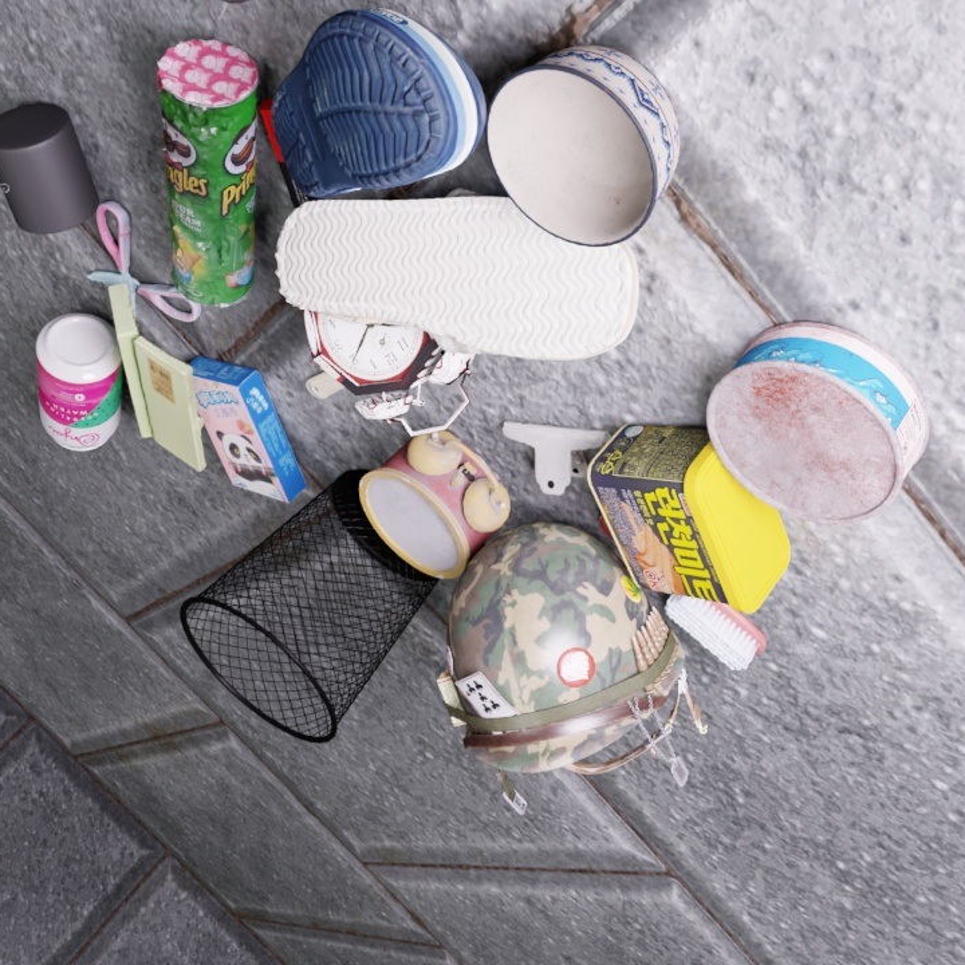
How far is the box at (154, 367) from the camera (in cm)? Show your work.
Opposite edges: (108, 286), (203, 469)
Real size across the line of sight: about 21.0 cm
Apparent size = sqrt((203 - 108)^2 + (469 - 286)^2) = 206 px
Focal length: about 1230 px
Distance = focal length * real size / apparent size = 1230 * 21.0 / 206 = 125.4 cm
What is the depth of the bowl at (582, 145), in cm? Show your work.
Opposite edges: (582, 45), (582, 245)
Real size across the line of sight: about 11.8 cm
Apparent size = 245 - 45 = 200 px
Distance = focal length * real size / apparent size = 1230 * 11.8 / 200 = 72.6 cm
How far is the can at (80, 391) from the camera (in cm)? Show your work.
Opposite edges: (77, 312), (83, 451)
Real size across the line of sight: about 15.3 cm
Apparent size = sqrt((83 - 77)^2 + (451 - 312)^2) = 139 px
Distance = focal length * real size / apparent size = 1230 * 15.3 / 139 = 135.4 cm
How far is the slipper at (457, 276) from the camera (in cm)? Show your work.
Opposite edges: (276, 251), (639, 290)
Real size across the line of sight: about 25.4 cm
Apparent size = sqrt((639 - 276)^2 + (290 - 251)^2) = 365 px
Distance = focal length * real size / apparent size = 1230 * 25.4 / 365 = 85.6 cm
